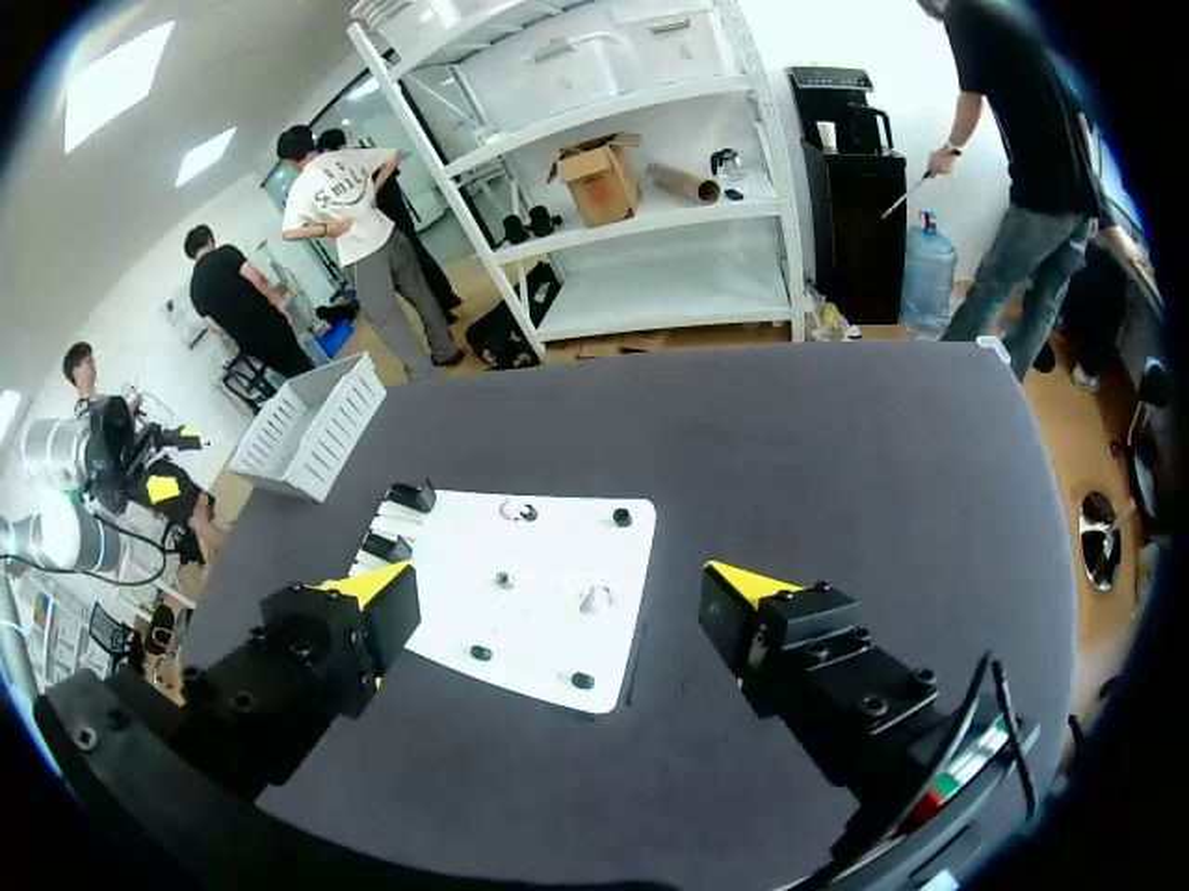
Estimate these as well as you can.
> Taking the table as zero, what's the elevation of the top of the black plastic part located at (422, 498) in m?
0.031
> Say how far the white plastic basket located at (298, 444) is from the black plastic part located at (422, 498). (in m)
0.464
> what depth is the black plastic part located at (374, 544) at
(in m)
0.336
